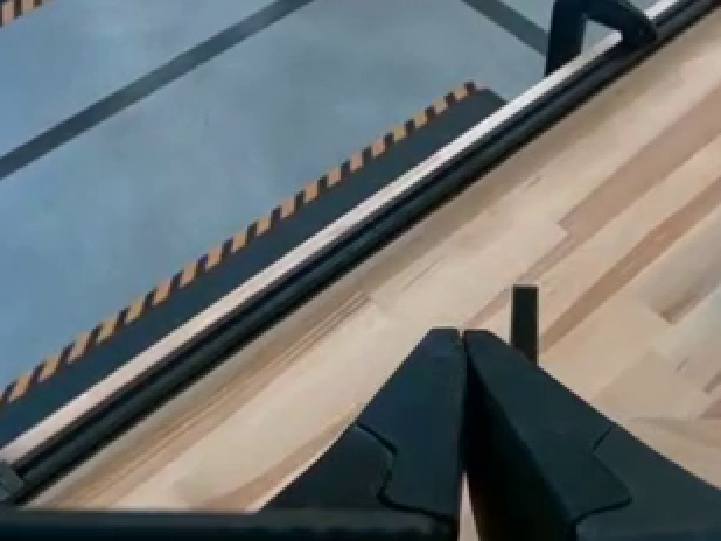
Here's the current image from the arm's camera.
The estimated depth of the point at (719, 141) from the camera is 0.589 m.
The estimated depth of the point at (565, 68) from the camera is 0.637 m.
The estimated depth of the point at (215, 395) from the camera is 0.524 m.
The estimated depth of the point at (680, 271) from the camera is 0.529 m.
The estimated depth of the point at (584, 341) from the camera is 0.511 m.
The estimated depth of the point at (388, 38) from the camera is 1.997 m.
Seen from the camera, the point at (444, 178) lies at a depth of 0.591 m.
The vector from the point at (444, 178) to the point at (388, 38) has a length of 1.509 m.
